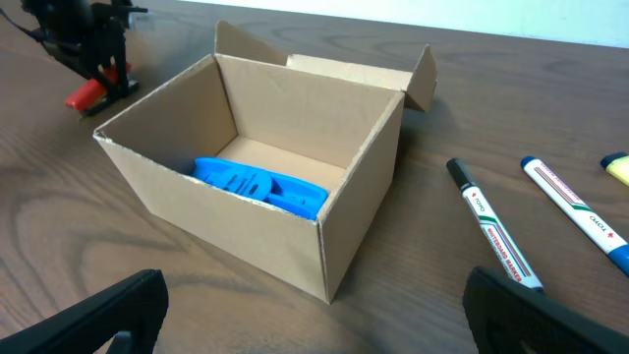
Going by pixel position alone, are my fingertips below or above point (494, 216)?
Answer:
Below
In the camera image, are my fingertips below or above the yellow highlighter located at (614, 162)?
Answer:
Below
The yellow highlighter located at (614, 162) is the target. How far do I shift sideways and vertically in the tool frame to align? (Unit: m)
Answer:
Right 0.269 meters; down 0.035 meters
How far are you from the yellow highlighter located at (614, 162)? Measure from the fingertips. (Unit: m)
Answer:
Around 0.332 meters
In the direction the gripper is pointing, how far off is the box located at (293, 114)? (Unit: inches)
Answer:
Around 8.9 inches
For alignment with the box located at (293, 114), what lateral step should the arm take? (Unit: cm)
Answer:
Left 1.9 centimeters
